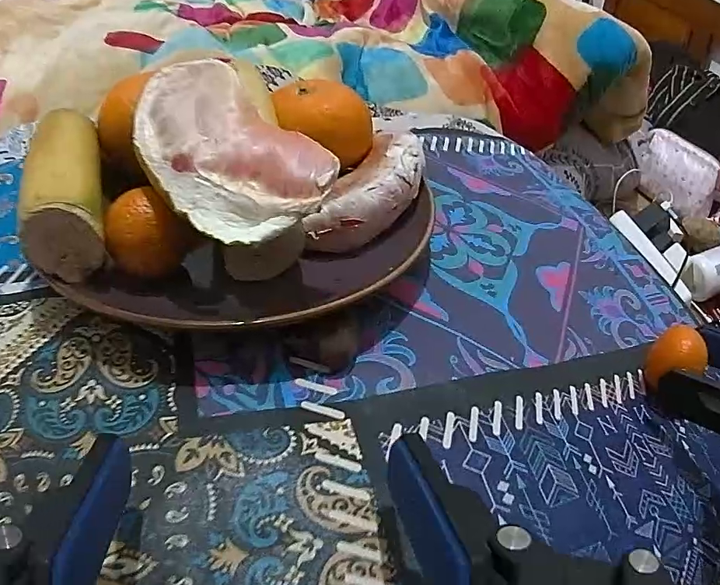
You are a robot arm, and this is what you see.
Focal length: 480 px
**Question:** is the brown plate near (x=338, y=285) closer than 0.42 m to the camera
Yes or no?
**Answer:** Yes.

**Question:** is the peeled pomelo segment near (x=237, y=161) closer than 0.07 m to the camera
Yes or no?
**Answer:** No.

**Question:** is pixel (x=131, y=384) closer than 0.07 m to the camera
Yes or no?
**Answer:** No.

**Question:** is pixel (x=510, y=217) closer than 0.46 m to the camera
Yes or no?
**Answer:** Yes.

**Question:** is pixel (x=665, y=440) closer than 0.4 m to the camera
Yes or no?
**Answer:** Yes.

**Question:** is pixel (x=251, y=395) closer than 0.3 m to the camera
Yes or no?
**Answer:** Yes.

**Question:** Could you estimate how far pixel (x=135, y=509) is from the camera?
**Answer:** Approx. 0.117 m.

**Question:** what is distance between the peeled pomelo segment near (x=237, y=161) and the brown plate near (x=338, y=285)
**Answer:** Approx. 0.059 m.

